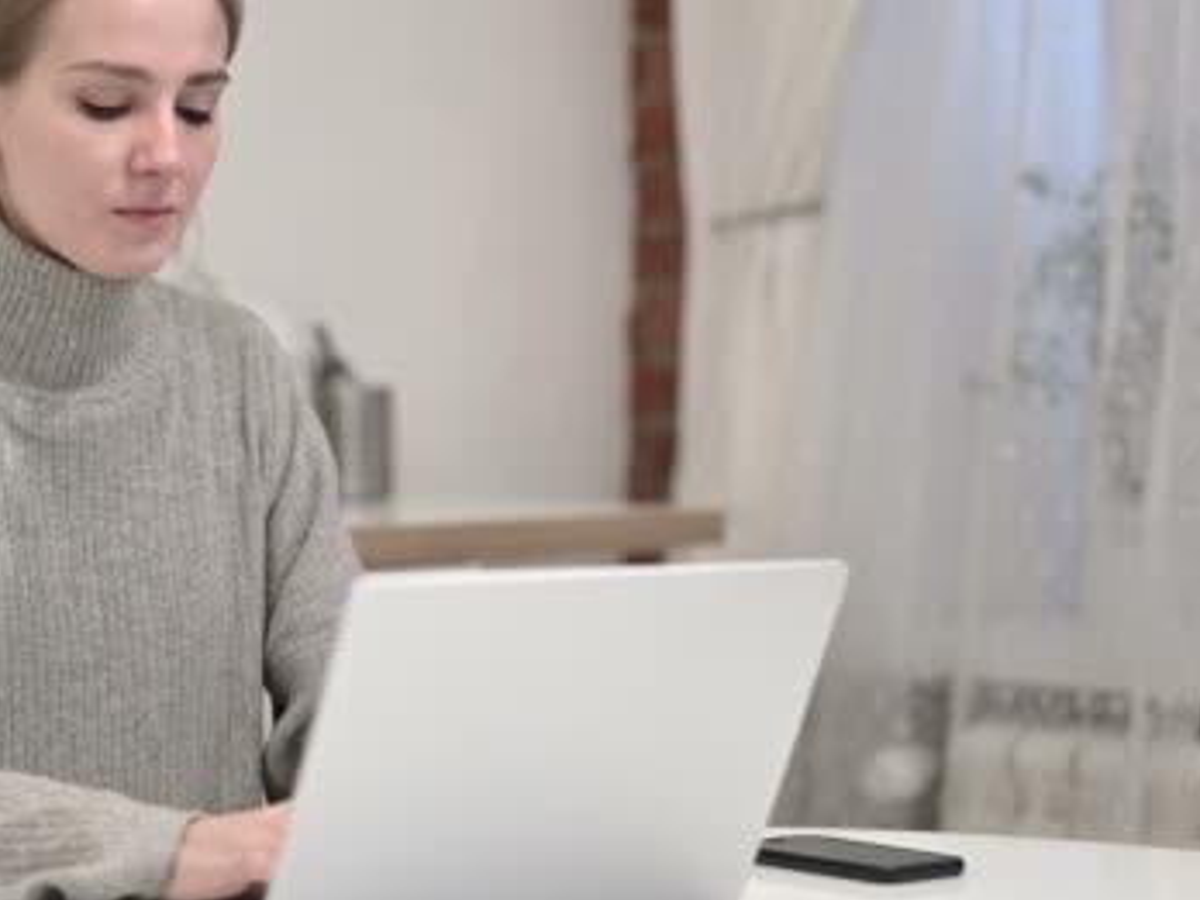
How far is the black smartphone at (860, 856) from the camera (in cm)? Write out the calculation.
Opposite edges: (759, 846), (961, 875)
Actual span parallel to the image plane ~ 11.1 cm
Span in the image = sqrt((961 - 759)**2 + (875 - 846)**2) = 204 px
Focal length ~ 2710 px
Distance from the camera = focal length * actual span / span in the image = 2710 * 11.1 / 204 = 147.5 cm
